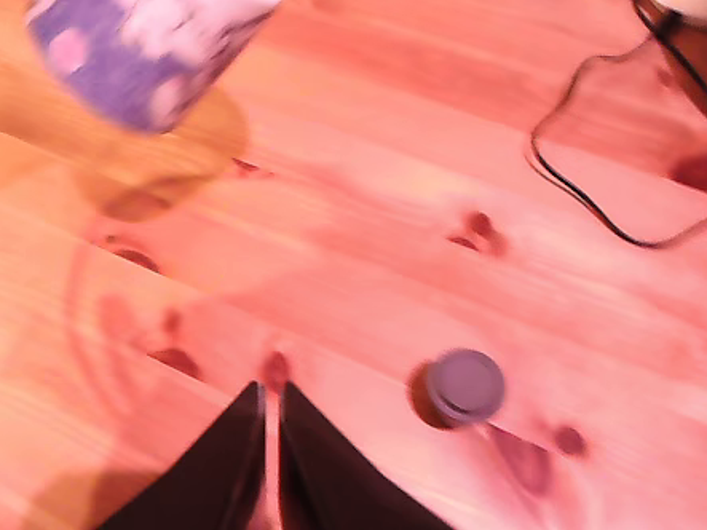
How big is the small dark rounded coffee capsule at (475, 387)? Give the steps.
Actual size ≈ 3.5 cm
Edges: (426, 387), (503, 387)
Size in the image = 503 - 426 = 77 px
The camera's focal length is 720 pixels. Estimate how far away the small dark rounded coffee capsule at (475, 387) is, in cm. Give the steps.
Distance from the camera = focal length · actual size / size in the image = 720 · 3.5 / 77 = 32.7 cm
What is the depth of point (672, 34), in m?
0.48
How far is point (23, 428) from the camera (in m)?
0.39
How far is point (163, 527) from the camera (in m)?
0.08
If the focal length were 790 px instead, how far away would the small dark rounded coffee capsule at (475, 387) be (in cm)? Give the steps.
Distance from the camera = focal length · actual size / size in the image = 790 · 3.5 / 77 = 35.9 cm
